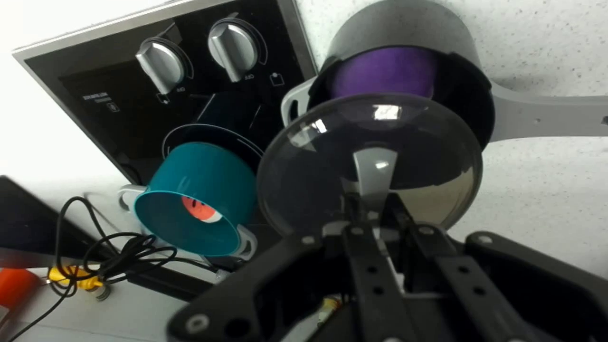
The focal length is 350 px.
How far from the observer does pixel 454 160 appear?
0.513 feet

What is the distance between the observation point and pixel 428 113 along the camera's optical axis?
14.3 centimetres

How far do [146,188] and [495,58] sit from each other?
0.32 meters

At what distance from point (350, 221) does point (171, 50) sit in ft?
0.79

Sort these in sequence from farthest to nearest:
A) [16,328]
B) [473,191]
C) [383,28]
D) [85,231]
[16,328] > [85,231] > [383,28] > [473,191]

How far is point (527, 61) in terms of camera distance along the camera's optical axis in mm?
251

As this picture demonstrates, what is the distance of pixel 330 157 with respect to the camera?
0.539 ft

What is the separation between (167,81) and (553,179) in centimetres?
36.4

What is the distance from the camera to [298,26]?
264mm

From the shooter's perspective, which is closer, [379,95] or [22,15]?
[379,95]

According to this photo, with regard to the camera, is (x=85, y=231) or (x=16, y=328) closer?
(x=85, y=231)

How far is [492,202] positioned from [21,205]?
0.71m

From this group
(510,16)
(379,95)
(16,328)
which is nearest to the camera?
(379,95)

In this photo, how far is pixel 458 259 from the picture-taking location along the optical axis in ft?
0.34

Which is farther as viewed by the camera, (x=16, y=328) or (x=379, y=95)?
(x=16, y=328)

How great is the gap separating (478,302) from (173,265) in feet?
2.18

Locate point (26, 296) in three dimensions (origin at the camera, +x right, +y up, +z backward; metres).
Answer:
(-0.709, -0.317, -0.887)

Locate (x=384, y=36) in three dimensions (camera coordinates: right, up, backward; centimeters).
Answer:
(4.3, 7.4, -19.1)

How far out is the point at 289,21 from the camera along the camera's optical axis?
26.3cm

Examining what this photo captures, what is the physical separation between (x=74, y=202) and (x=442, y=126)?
23.58 inches

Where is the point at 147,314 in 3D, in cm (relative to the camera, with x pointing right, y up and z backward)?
(-35.4, -31.9, -78.0)

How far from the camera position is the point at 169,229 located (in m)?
0.40

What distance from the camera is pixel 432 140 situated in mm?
150
